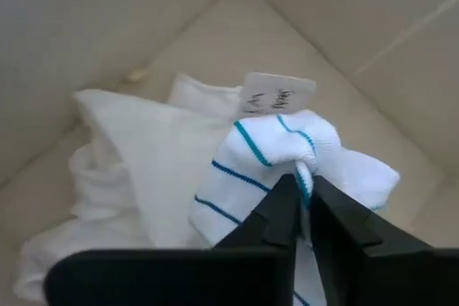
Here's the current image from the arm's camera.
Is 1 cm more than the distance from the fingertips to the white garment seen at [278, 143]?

no

